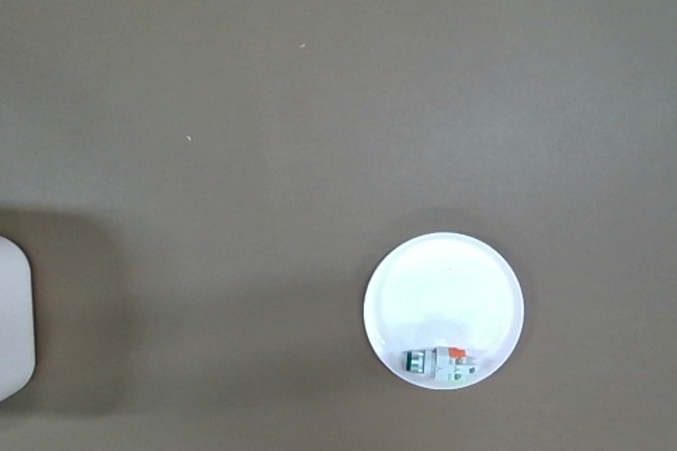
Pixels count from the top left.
Which way should the white plate near 444,291 slide to get farther from the centre of the photo, right or left?
[1] left [2] right
-> [2] right
Using clock directions with 12 straight ahead, is the white plate near 444,291 nearer 9 o'clock or 3 o'clock for someone in front of the camera facing it?
[1] 3 o'clock [2] 9 o'clock
-> [2] 9 o'clock
